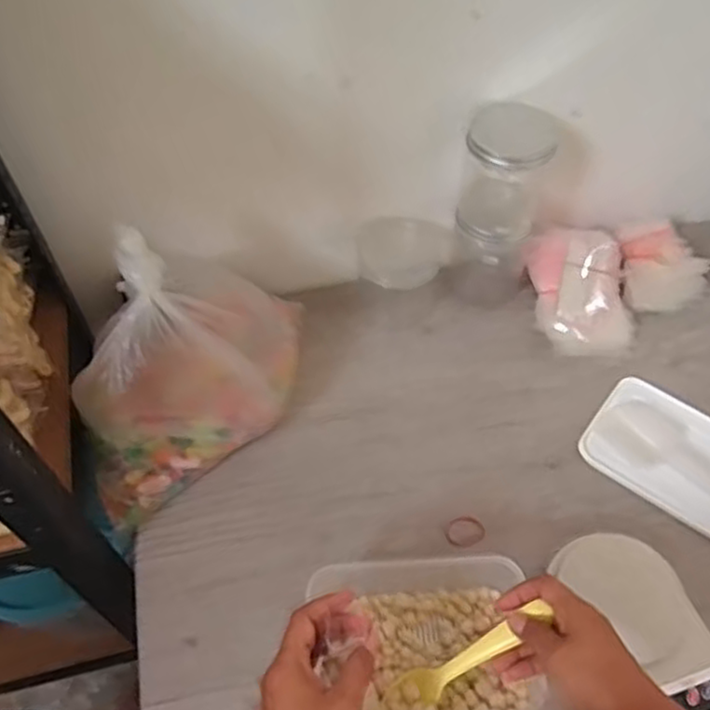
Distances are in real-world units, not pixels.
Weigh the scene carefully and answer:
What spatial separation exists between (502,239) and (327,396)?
0.855 ft

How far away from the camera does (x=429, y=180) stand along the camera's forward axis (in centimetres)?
76.7

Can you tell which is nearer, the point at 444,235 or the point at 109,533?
the point at 109,533

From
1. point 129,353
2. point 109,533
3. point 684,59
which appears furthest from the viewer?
point 684,59

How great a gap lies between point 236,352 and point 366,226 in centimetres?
21.2

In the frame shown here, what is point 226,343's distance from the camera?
68.0 cm

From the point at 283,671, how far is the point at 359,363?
16.32 inches

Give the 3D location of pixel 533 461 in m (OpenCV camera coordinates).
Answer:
(0.188, 0.112, 0.751)

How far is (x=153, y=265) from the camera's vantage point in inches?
25.28

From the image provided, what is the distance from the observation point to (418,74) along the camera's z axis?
0.68 metres

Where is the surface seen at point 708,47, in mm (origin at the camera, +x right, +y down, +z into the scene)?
(499, -433, 1005)

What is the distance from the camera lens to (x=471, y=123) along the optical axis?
711 millimetres

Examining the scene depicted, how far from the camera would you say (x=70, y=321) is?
2.542 ft

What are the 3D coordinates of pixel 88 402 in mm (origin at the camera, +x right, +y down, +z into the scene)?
(-253, 45, 675)

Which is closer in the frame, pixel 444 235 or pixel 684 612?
pixel 684 612

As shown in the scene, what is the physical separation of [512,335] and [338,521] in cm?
30.2

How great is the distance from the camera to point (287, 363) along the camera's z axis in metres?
0.77

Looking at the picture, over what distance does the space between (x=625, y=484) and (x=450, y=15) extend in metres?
0.49

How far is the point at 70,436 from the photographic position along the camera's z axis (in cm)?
69.4

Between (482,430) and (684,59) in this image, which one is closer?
(482,430)

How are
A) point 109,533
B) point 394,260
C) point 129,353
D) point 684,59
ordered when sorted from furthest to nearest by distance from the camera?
point 684,59
point 394,260
point 109,533
point 129,353

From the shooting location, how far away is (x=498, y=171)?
716 millimetres

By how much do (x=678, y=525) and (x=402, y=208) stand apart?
0.44 metres
